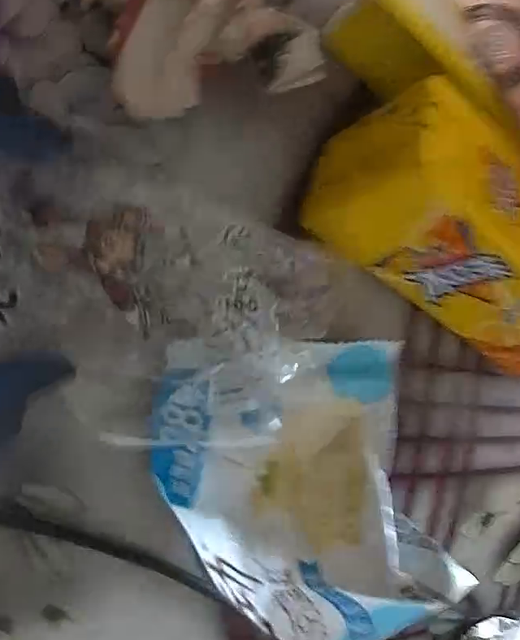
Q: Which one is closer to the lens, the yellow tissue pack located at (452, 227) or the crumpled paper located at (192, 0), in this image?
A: crumpled paper
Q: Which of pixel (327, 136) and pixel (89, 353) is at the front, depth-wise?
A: pixel (89, 353)
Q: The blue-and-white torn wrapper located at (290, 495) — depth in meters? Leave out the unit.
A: 0.128
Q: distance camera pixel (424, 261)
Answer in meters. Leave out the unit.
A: 0.145
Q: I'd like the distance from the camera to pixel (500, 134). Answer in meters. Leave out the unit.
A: 0.128
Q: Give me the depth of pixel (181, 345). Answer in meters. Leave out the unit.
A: 0.133
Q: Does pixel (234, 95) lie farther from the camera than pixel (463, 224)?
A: yes
